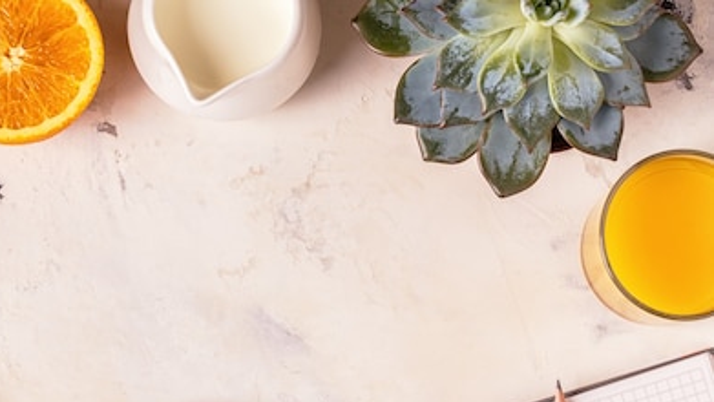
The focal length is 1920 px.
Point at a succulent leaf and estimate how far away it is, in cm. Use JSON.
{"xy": [574, 86], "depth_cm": 79.4}
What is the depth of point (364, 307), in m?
0.89
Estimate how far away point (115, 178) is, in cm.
89.4
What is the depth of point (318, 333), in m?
0.89
